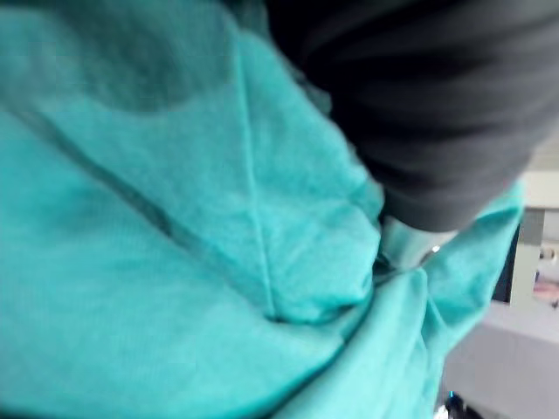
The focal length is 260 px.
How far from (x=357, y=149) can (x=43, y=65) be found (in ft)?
0.21

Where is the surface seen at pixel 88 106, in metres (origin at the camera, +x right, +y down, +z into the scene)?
(-0.031, -0.017, 0.040)

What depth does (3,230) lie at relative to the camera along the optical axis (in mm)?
35

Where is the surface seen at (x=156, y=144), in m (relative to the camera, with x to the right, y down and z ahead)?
(-0.022, -0.012, 0.044)

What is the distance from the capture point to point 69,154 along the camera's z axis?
3.9 centimetres

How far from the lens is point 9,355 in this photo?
3.5cm

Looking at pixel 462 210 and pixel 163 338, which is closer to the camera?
pixel 163 338

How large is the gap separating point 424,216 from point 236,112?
54mm

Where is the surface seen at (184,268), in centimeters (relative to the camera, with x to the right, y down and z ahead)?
(-1.8, 0.9, 4.6)

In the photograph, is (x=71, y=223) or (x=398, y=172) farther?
(x=398, y=172)

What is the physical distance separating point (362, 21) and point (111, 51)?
39mm

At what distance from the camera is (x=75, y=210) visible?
3.9 cm

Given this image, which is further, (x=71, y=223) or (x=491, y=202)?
(x=491, y=202)

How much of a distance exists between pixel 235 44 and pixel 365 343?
70mm

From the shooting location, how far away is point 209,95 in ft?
0.17

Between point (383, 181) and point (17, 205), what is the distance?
7.4 centimetres

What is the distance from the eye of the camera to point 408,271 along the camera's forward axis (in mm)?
92

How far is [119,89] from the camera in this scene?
1.66 inches

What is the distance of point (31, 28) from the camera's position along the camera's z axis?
3.6cm

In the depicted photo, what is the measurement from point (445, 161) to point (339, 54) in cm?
3.2

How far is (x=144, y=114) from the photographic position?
4.4cm
